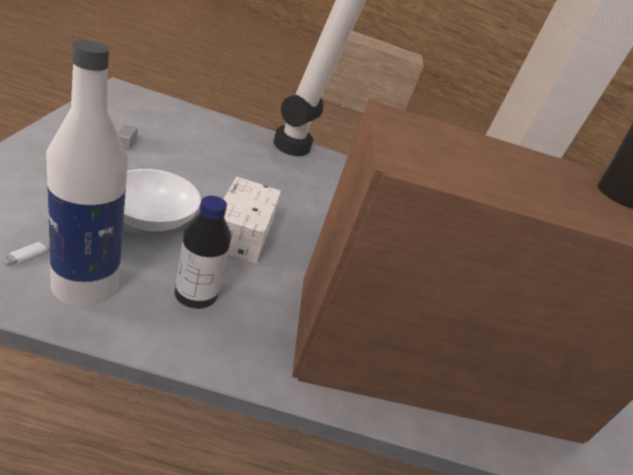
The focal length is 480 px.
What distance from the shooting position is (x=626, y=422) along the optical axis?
688mm

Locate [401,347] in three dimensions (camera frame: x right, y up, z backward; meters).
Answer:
(0.096, -0.123, -0.546)

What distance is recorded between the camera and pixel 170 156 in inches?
35.49

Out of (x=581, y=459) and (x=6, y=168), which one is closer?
(x=581, y=459)

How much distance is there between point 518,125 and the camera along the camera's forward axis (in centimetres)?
180.1

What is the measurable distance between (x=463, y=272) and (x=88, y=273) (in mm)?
413

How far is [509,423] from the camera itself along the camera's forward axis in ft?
2.026

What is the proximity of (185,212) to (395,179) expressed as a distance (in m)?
0.438

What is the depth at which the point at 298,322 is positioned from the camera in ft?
2.181

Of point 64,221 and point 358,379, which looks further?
point 358,379

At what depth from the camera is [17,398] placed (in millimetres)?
1103

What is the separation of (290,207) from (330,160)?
0.239 m

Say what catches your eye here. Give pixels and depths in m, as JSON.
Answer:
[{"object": "block", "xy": [128, 136], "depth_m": 0.865}, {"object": "box", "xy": [249, 217], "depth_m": 0.717}]

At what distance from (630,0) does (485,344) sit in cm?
145.3

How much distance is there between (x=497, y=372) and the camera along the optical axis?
56.2 cm

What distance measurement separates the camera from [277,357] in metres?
0.609

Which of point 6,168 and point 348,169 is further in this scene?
point 6,168

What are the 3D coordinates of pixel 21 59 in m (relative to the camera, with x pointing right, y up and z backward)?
(-1.434, 0.867, -2.372)
